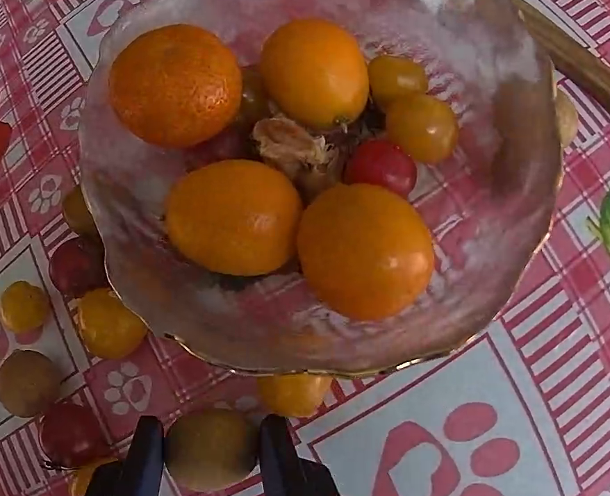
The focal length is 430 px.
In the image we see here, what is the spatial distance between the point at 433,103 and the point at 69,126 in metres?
0.148

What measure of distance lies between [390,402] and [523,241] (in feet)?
0.202

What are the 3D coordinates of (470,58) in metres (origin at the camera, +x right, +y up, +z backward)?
(0.055, 0.061, -0.121)

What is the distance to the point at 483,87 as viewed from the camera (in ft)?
0.393

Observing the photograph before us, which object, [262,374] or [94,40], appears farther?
[94,40]

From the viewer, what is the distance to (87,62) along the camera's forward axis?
176 mm

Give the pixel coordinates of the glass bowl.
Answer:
(484, 264)

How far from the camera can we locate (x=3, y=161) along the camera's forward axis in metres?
0.169

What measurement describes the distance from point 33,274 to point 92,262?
0.046 meters

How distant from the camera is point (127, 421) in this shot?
127 millimetres

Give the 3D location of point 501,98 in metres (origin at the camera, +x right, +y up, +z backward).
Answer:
(0.060, 0.045, -0.112)

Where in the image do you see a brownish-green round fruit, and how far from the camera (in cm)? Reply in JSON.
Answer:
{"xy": [212, 449], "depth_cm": 10.1}

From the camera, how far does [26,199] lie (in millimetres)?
160

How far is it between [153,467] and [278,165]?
85 millimetres

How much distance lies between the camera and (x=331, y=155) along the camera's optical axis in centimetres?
12.3

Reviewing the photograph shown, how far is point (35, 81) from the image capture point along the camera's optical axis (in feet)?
0.594

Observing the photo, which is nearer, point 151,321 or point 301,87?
point 151,321

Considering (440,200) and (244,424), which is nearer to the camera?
(244,424)

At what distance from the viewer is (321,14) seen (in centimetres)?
13.5
